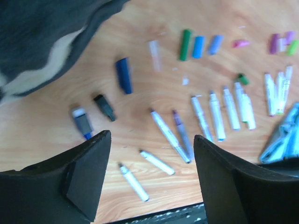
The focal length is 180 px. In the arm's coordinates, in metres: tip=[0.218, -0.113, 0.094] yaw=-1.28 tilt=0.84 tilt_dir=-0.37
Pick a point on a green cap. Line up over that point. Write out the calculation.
Green cap: at (185, 44)
Going straight down, the gripper lands at: (114, 115)
Error right in the picture ≈ 0.106 m
Error up in the picture ≈ 0.087 m
Picture right, in the arm's axes = (cos(yaw), sin(yaw)) = (cos(-1.28), sin(-1.28)) = (0.287, -0.958)
Picture up, in the arm's axes = (-sin(yaw), cos(yaw)) = (0.958, 0.287)
Move = error right · picture right + error up · picture up = 0.106 · (0.287, -0.958) + 0.087 · (0.958, 0.287) = (0.114, -0.077) m
Goal = tip + move = (0.218, -0.113) + (0.114, -0.077) = (0.332, -0.190) m
Distance to move = √(0.114² + (-0.077)²) = 0.138 m
Lined up before moving (within 0.02 m)? 0.138 ≥ 0.02, so no
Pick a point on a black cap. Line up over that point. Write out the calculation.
Black cap: at (104, 106)
Going straight down, the gripper lands at: (114, 115)
Error right in the picture ≈ -0.012 m
Error up in the picture ≈ 0.012 m
Picture right, in the arm's axes = (cos(yaw), sin(yaw)) = (cos(-1.28), sin(-1.28)) = (0.287, -0.958)
Picture up, in the arm's axes = (-sin(yaw), cos(yaw)) = (0.958, 0.287)
Move = error right · picture right + error up · picture up = -0.012 · (0.287, -0.958) + 0.012 · (0.958, 0.287) = (0.008, 0.015) m
Goal = tip + move = (0.218, -0.113) + (0.008, 0.015) = (0.226, -0.098) m
Distance to move = √(0.008² + 0.015²) = 0.017 m
Lined up before moving (within 0.02 m)? 0.017 < 0.02, so yes
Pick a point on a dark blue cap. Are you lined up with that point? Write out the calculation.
Dark blue cap: at (123, 74)
Going straight down, the gripper lands at: (114, 115)
Error right in the picture ≈ 0.014 m
Error up in the picture ≈ 0.047 m
Picture right, in the arm's axes = (cos(yaw), sin(yaw)) = (cos(-1.28), sin(-1.28)) = (0.287, -0.958)
Picture up, in the arm's axes = (-sin(yaw), cos(yaw)) = (0.958, 0.287)
Move = error right · picture right + error up · picture up = 0.014 · (0.287, -0.958) + 0.047 · (0.958, 0.287) = (0.049, 0.000) m
Goal = tip + move = (0.218, -0.113) + (0.049, 0.000) = (0.267, -0.113) m
Distance to move = √(0.049² + 0.000²) = 0.049 m
Lined up (within 0.02 m)? 0.049 ≥ 0.02, so no
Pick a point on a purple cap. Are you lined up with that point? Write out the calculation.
Purple cap: at (274, 43)
Going straight down, the gripper lands at: (114, 115)
Error right in the picture ≈ 0.371 m
Error up in the picture ≈ 0.113 m
Picture right, in the arm's axes = (cos(yaw), sin(yaw)) = (cos(-1.28), sin(-1.28)) = (0.287, -0.958)
Picture up, in the arm's axes = (-sin(yaw), cos(yaw)) = (0.958, 0.287)
Move = error right · picture right + error up · picture up = 0.371 · (0.287, -0.958) + 0.113 · (0.958, 0.287) = (0.215, -0.323) m
Goal = tip + move = (0.218, -0.113) + (0.215, -0.323) = (0.433, -0.436) m
Distance to move = √(0.215² + (-0.323)²) = 0.388 m
Lined up (within 0.02 m)? 0.388 ≥ 0.02, so no
